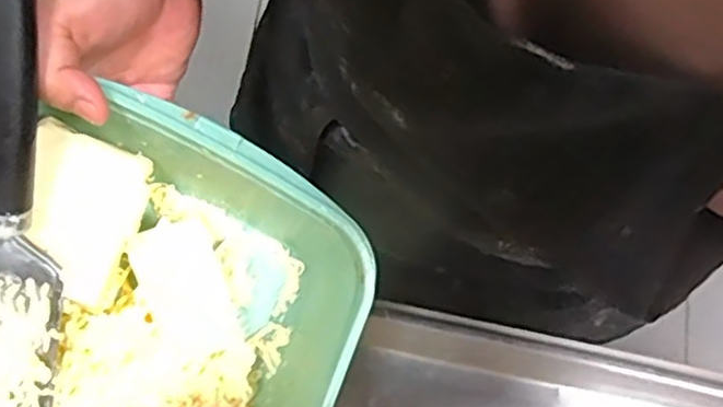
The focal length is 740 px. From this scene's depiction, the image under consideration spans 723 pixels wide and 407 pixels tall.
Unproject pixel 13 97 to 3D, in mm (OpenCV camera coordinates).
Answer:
(-135, -41, 270)

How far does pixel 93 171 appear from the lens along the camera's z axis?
1.057ft

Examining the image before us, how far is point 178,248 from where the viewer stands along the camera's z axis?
1.179 feet

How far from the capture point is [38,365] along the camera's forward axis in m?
0.305

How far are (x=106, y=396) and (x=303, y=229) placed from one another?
0.130 m

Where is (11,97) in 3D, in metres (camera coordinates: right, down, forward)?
(-0.136, -0.041, 0.270)

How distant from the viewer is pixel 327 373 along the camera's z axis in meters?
0.332

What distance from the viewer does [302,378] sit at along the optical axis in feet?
1.160

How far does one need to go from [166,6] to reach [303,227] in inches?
5.27

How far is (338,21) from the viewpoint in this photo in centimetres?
24.1

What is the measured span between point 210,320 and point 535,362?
0.245 m

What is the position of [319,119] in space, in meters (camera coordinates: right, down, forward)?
(-0.027, -0.050, 0.439)

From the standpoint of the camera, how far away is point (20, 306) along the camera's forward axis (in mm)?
301

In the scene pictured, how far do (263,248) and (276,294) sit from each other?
0.025m

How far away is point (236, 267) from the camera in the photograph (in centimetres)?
37.4

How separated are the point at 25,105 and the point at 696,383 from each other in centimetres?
44.0

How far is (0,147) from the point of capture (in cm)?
27.3
